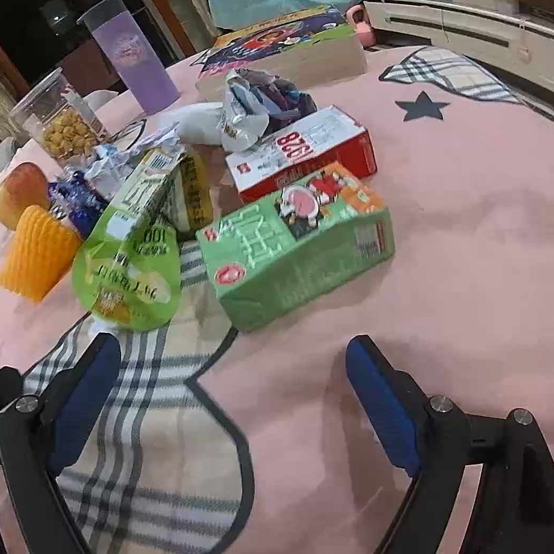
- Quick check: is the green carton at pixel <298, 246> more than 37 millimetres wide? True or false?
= True
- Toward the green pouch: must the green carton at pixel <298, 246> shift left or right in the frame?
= left
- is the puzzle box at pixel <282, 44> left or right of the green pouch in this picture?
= right
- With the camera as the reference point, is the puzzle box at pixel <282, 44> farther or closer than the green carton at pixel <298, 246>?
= farther
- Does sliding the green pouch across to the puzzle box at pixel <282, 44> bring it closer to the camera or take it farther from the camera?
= farther
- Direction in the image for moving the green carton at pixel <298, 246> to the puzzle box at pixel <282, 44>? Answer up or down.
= up
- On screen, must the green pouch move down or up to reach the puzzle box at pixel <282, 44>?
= up
